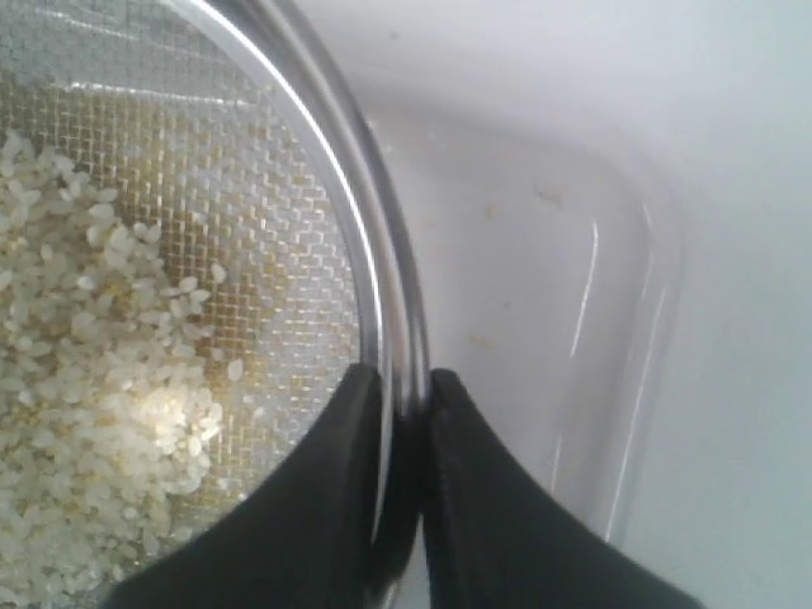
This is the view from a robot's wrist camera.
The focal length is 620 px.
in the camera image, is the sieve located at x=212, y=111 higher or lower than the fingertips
The sieve located at x=212, y=111 is higher in the camera image.
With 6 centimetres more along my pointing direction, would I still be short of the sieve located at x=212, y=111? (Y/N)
N
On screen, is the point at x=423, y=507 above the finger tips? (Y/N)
N.
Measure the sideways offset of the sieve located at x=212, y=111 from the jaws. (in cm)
Best guess: 3.7 centimetres left.
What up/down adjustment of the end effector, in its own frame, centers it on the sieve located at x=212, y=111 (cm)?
Go 5.9 centimetres up.
